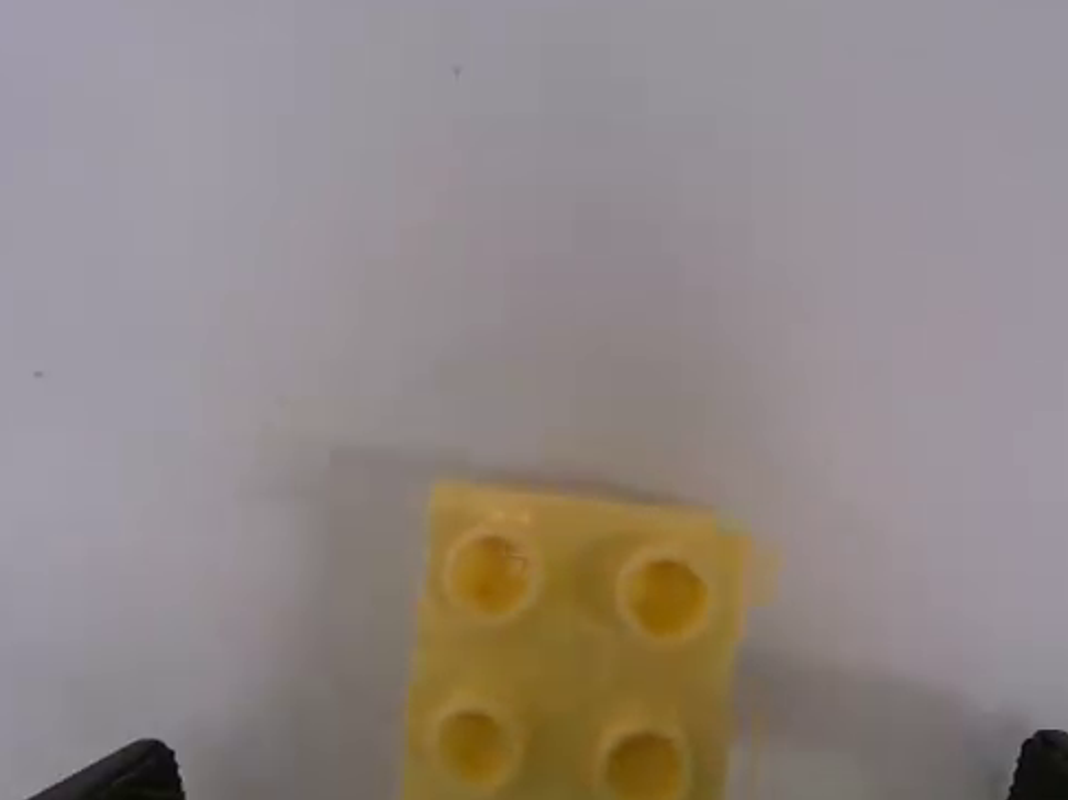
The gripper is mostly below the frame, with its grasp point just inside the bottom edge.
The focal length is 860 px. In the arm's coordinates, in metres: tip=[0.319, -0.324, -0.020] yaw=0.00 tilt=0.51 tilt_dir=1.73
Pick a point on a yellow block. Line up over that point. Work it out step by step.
Yellow block: pixel (563, 704)
Spot straight below the gripper: (606, 760)
Offset right in the picture ~ -0.002 m
Offset up in the picture ~ 0.011 m
Picture right, in the arm's axes = (cos(yaw), sin(yaw)) = (cos(0.00), sin(0.00)) = (1.000, 0.000)
Picture up, in the arm's axes = (-sin(yaw), cos(yaw)) = (0.000, 1.000)
Move = offset right * picture right + offset up * picture up = -0.002 * (1.000, 0.000) + 0.011 * (0.000, 1.000) = (-0.002, 0.011) m
Target = tip + move = (0.319, -0.324) + (-0.002, 0.011) = (0.317, -0.313) m
Distance to move = sqrt((-0.002)**2 + 0.011**2) = 0.011 m
Lined up before moving (within 0.02 m)? 0.011 < 0.02, so yes
